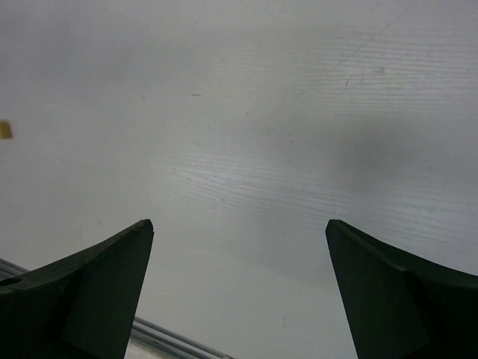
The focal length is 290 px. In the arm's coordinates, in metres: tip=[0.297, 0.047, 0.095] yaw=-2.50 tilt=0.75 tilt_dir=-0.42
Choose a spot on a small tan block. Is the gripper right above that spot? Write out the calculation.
Small tan block: pixel (5, 131)
Where the gripper would land: (293, 184)
Gap right in the image: about -0.385 m
Gap up in the image: about 0.043 m
Image right, in the arm's axes = (cos(yaw), sin(yaw)) = (cos(-2.50), sin(-2.50)) = (-0.801, -0.598)
Image up, in the arm's axes = (-sin(yaw), cos(yaw)) = (0.598, -0.801)
Move = gap right * image right + gap up * image up = -0.385 * (-0.801, -0.598) + 0.043 * (0.598, -0.801) = (0.334, 0.196) m
New position = tip + move = (0.297, 0.047) + (0.334, 0.196) = (0.631, 0.243) m
Distance to move = sqrt(0.334^2 + 0.196^2) = 0.387 m
Lined up (within 0.02 m)? 0.387 >= 0.02, so no
